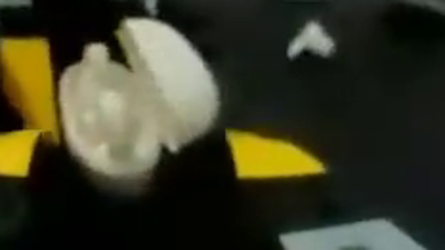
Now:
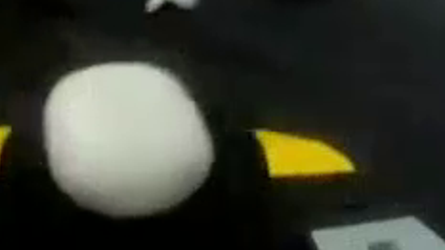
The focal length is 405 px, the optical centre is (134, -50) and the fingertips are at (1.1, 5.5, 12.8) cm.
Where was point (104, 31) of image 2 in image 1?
[235, 74]
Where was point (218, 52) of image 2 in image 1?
[341, 100]
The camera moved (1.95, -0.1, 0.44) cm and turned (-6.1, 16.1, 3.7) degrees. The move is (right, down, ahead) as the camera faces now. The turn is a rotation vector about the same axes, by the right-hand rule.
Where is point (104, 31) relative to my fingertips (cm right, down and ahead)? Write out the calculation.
In image 1: (235, 74)
Lens distortion: too large to triangulate
Estimated depth ≈ 21.2 cm
Right of the camera = (x − centre x) × depth / focal length = (104 − 134) × 21.2 / 405 = -1.6 cm
Down from the camera = (y − centre y) × depth / focal length = (31 − (-50)) × 21.2 / 405 = 4.2 cm
From the fingertips = (right, down, depth) − fingertips = (-1.6, 4.2, 21.2) − (1.1, 5.5, 12.8) = (-2.7, -1.3, 8.4) cm
Is that point where the fingertips would close? no
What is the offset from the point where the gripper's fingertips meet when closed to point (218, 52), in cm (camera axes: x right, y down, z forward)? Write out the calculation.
In image 1: (341, 100)
Lens distortion: too large to triangulate
Estimated depth ≈ 19.8 cm
Right of the camera ≈ 4.3 cm
Down from the camera ≈ 5.2 cm
From the fingertips = (right, down, depth) − fingertips = (4.3, 5.2, 19.8) − (1.1, 5.5, 12.8) = (3.2, -0.3, 7.0) cm
Is that point where the fingertips would close? no
